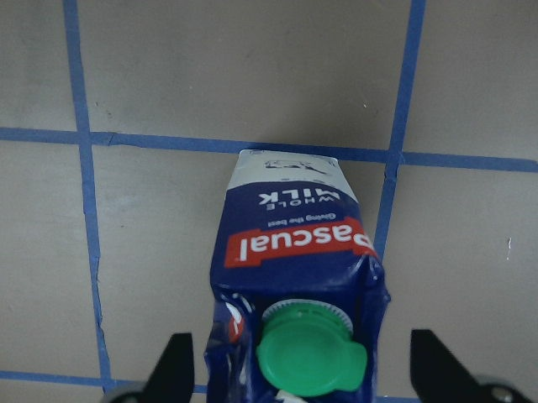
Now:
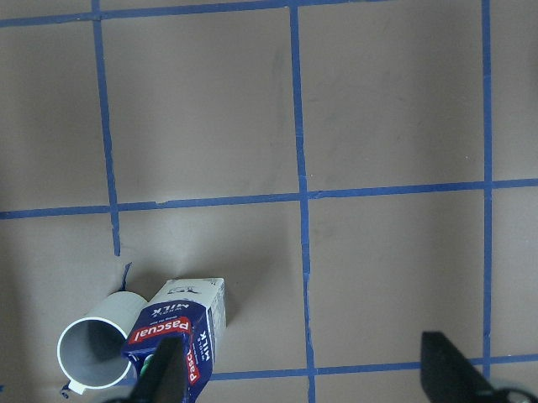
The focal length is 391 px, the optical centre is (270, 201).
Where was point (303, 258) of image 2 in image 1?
[89, 234]
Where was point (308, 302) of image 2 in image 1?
[100, 297]
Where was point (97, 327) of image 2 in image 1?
out of view
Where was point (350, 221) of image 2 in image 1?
[162, 187]
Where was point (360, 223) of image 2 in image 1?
[178, 193]
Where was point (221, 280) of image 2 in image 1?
out of view
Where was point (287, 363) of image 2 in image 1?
[74, 368]
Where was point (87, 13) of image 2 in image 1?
out of view
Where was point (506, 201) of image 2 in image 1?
[416, 187]
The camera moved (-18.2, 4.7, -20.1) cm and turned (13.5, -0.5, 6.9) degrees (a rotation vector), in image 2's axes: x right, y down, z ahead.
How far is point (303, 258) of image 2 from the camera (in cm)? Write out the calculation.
In image 1: (89, 234)
Lens distortion: small
With the camera's turn undone = (89, 234) rotated by (-13.5, 0.5, -6.9) degrees = (94, 353)
Shift in x = 94 - 303 = -209 px
Pixels from centre = 94 - 270 = -176 px
Depth = (focal length × move right - pixels from centre × move ahead) / shift = (391 × (-18.2) - (-176) × (-20.1)) / (-209) = (-7116.2 - 3537.6) / (-209) = -10653.8 / (-209) = 51.0 cm
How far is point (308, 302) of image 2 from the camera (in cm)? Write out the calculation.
In image 1: (100, 297)
Lens distortion: small
With the camera's turn undone = (100, 297) rotated by (-13.5, 0.5, -6.9) degrees = (107, 424)
Shift in x = 107 - 308 = -201 px
Pixels from centre = 107 - 270 = -163 px
Depth = (focal length × move right - pixels from centre × move ahead) / shift = (391 × (-18.2) - (-163) × (-20.1)) / (-201) = (-7116.2 - 3276.3) / (-201) = -10392.5 / (-201) = 51.7 cm
